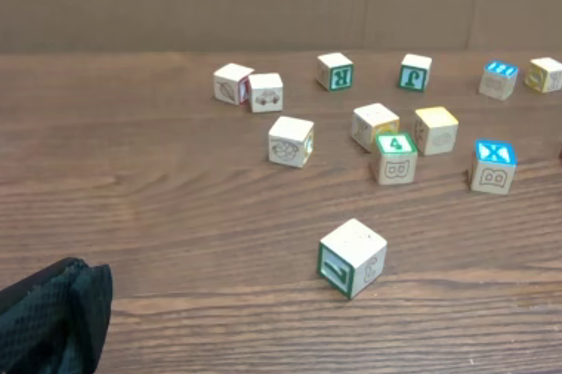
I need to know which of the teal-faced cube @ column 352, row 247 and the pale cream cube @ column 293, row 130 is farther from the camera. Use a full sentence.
Out of the teal-faced cube @ column 352, row 247 and the pale cream cube @ column 293, row 130, the one further from the camera is the pale cream cube.
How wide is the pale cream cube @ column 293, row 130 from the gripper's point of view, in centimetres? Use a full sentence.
Width-wise, the pale cream cube @ column 293, row 130 comes in at 3.5 centimetres.
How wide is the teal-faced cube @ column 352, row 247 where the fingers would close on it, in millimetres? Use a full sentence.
The true width of the teal-faced cube @ column 352, row 247 is 42 millimetres.
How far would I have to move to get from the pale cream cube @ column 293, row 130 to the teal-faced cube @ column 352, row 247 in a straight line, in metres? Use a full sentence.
distance from the pale cream cube @ column 293, row 130 to the teal-faced cube @ column 352, row 247 is roughly 0.136 metres
